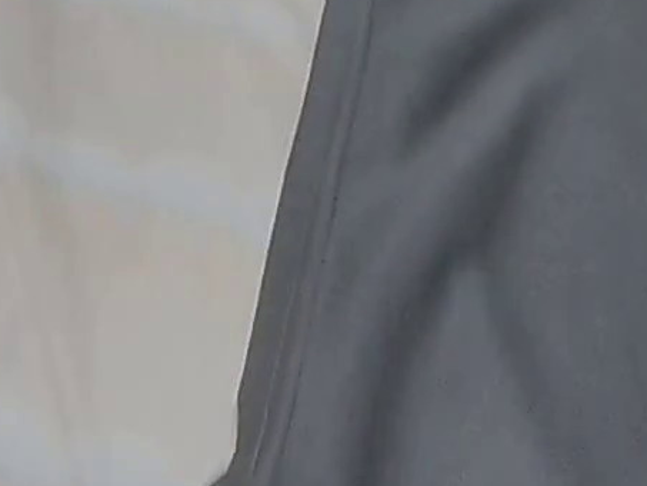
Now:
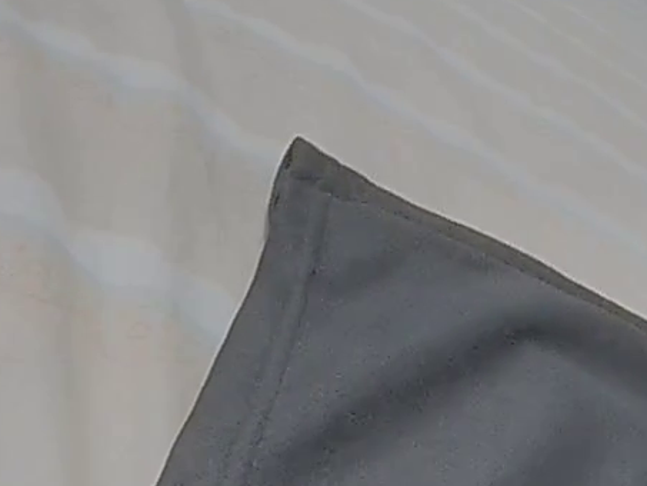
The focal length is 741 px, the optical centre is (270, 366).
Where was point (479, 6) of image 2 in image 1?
out of view
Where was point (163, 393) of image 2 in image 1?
out of view
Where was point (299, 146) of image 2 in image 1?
out of view
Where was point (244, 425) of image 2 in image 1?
out of view
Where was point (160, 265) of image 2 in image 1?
out of view
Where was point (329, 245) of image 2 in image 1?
out of view
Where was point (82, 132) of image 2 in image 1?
out of view
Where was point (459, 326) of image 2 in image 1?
out of view
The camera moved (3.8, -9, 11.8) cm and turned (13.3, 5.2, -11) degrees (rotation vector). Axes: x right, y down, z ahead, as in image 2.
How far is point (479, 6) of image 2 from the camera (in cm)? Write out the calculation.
Same point in image 1: out of view, so can't triangulate
Estimated depth ~ 41.7 cm
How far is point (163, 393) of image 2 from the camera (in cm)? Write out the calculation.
Same point in image 1: out of view, so can't triangulate
Estimated depth ~ 15.7 cm
